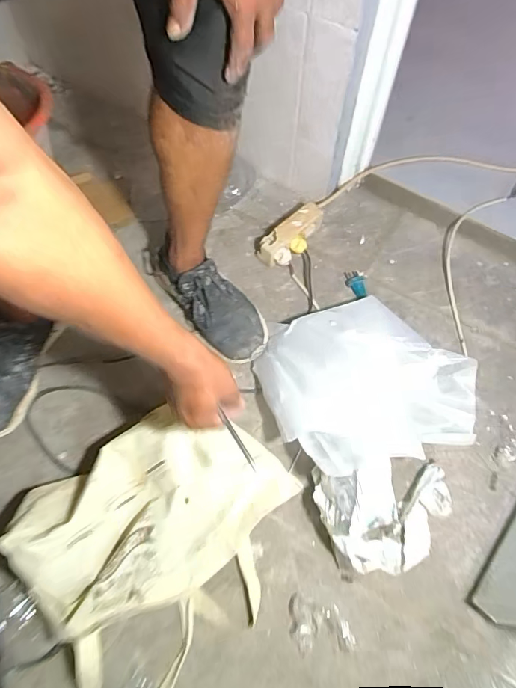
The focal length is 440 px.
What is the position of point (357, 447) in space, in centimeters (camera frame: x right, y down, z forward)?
(14.5, 15.0, 64.1)

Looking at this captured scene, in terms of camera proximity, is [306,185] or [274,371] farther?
[306,185]

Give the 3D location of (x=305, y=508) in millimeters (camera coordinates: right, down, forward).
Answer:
(73, 253, 679)

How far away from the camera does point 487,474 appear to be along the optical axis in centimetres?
71.3

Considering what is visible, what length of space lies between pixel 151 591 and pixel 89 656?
0.323 ft

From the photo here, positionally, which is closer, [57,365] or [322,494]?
[322,494]

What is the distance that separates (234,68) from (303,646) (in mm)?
710

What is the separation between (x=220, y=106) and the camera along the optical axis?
548mm

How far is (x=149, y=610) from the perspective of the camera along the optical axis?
0.601 m

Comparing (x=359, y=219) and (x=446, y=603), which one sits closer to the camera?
(x=446, y=603)

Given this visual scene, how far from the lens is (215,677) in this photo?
571mm

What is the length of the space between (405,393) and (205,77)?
0.514m

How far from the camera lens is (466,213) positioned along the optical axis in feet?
3.136

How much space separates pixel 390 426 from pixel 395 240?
0.454 m

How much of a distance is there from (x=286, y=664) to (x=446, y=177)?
3.220 ft

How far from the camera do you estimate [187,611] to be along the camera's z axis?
1.979ft

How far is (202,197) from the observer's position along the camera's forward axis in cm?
66.4

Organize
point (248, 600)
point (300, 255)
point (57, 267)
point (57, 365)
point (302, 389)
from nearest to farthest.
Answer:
point (57, 267)
point (248, 600)
point (302, 389)
point (57, 365)
point (300, 255)

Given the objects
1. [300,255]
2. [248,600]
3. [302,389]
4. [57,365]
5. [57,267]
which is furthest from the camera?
[300,255]

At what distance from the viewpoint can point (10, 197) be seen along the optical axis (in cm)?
26.9

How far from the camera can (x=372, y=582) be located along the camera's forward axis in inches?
24.89

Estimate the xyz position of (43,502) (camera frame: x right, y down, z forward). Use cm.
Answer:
(-28.7, 21.3, 59.2)

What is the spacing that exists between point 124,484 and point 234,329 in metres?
0.311
